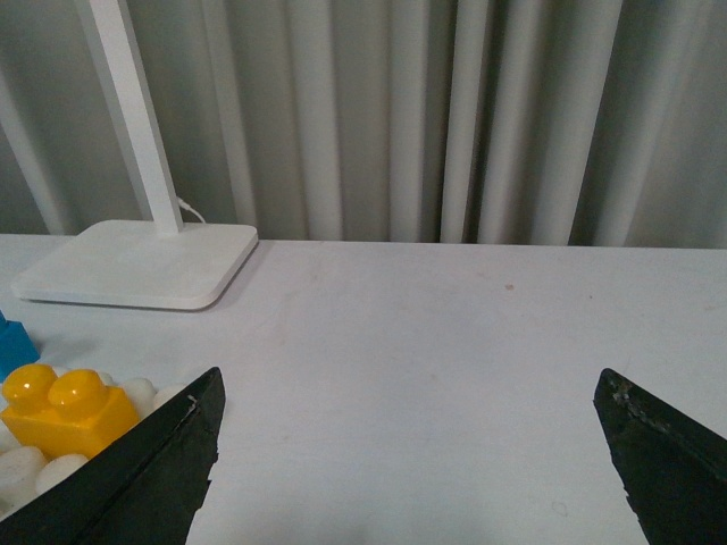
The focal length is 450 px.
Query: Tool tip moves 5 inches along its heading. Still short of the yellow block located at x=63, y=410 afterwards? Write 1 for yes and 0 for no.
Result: 0
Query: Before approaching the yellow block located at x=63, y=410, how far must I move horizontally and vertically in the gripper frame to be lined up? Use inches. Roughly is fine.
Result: The alignment correction needed for the yellow block located at x=63, y=410 in the gripper's frame is 7 inches to the left and 4 inches down.
